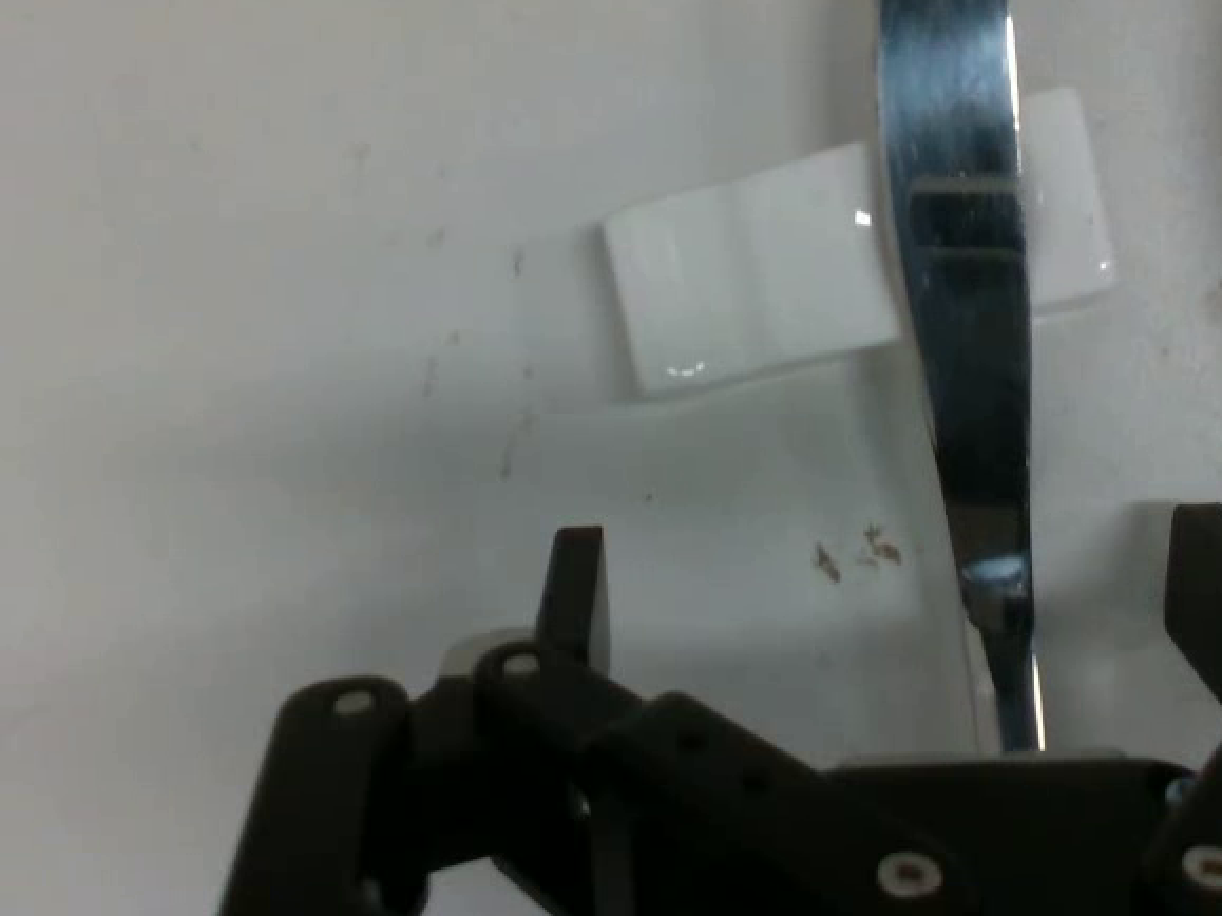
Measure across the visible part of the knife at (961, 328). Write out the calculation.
Real size: about 1.6 cm
Opposite edges: (913, 331), (1029, 324)
Apparent size = sqrt((1029 - 913)^2 + (331 - 324)^2) = 116 px
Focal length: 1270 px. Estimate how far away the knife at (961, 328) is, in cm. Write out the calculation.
Depth = focal length * real size / apparent size = 1270 * 1.6 / 116 = 17.5 cm
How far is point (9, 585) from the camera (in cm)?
22.5
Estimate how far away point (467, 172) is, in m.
0.208
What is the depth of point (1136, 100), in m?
0.189
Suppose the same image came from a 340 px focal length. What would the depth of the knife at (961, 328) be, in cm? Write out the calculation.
Depth = focal length * real size / apparent size = 340 * 1.6 / 116 = 4.7 cm
